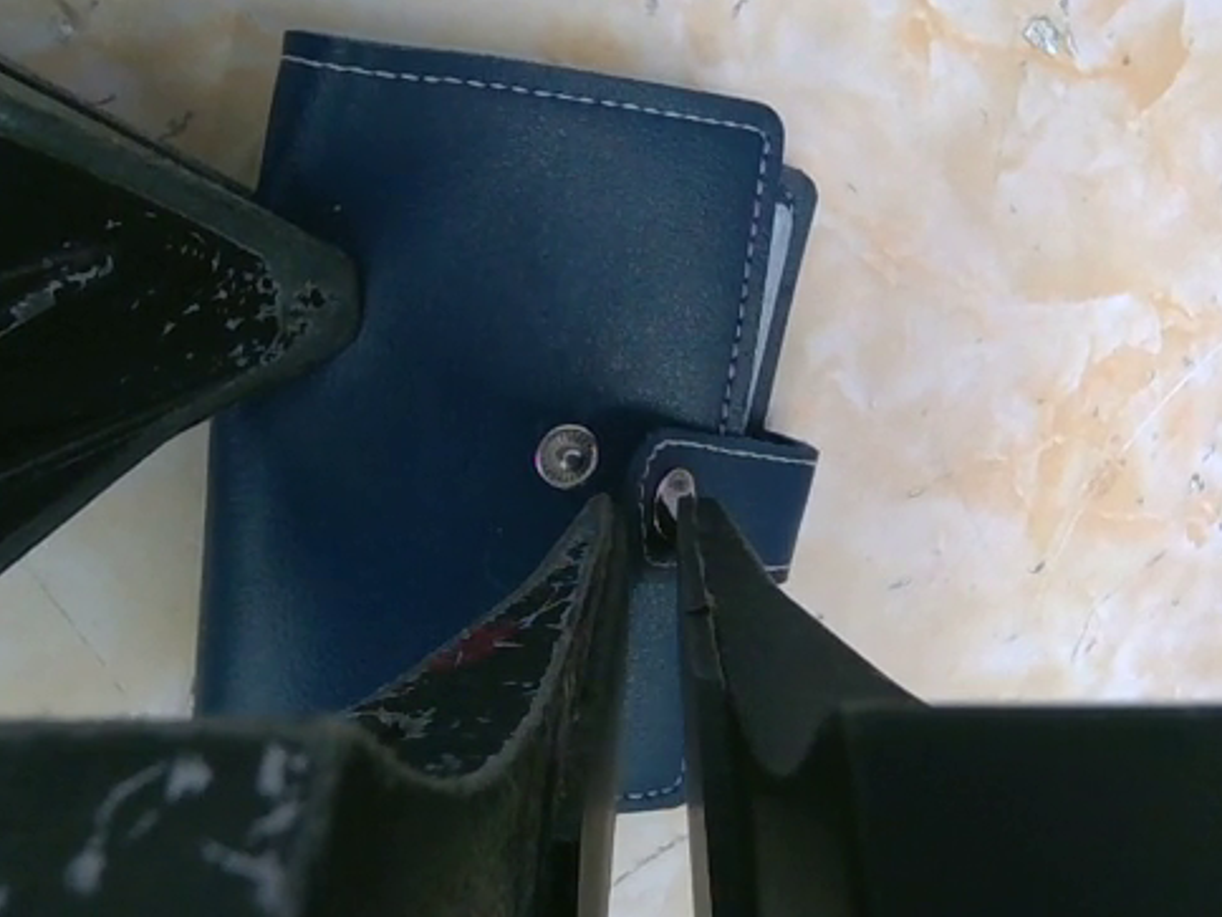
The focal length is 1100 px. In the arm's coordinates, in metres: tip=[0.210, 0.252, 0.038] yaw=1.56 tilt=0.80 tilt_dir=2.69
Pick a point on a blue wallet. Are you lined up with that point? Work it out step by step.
Blue wallet: at (561, 205)
Where the gripper would land if lowered straight down: (638, 501)
Gap right in the picture ≈ -0.010 m
Gap up in the picture ≈ 0.041 m
Picture right, in the arm's axes = (cos(yaw), sin(yaw)) = (cos(1.56), sin(1.56)) = (0.011, 1.000)
Picture up, in the arm's axes = (-sin(yaw), cos(yaw)) = (-1.000, 0.011)
Move = gap right × picture right + gap up × picture up = -0.010 × (0.011, 1.000) + 0.041 × (-1.000, 0.011) = (-0.041, -0.010) m
Target = tip + move = (0.210, 0.252) + (-0.041, -0.010) = (0.169, 0.242) m
Length of the move = √((-0.041)² + (-0.010)²) = 0.042 m
Lined up (within 0.02 m)? 0.042 ≥ 0.02, so no
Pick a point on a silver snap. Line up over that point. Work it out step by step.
Silver snap: at (569, 455)
Where the gripper would land if lowered straight down: (638, 501)
Gap right in the picture ≈ -0.009 m
Gap up in the picture ≈ 0.006 m
Picture right, in the arm's axes = (cos(yaw), sin(yaw)) = (cos(1.56), sin(1.56)) = (0.011, 1.000)
Picture up, in the arm's axes = (-sin(yaw), cos(yaw)) = (-1.000, 0.011)
Move = gap right × picture right + gap up × picture up = -0.009 × (0.011, 1.000) + 0.006 × (-1.000, 0.011) = (-0.006, -0.009) m
Target = tip + move = (0.210, 0.252) + (-0.006, -0.009) = (0.204, 0.243) m
Length of the move = √((-0.006)² + (-0.009)²) = 0.011 m
Already lined up (within 0.02 m)? 0.011 < 0.02, so yes
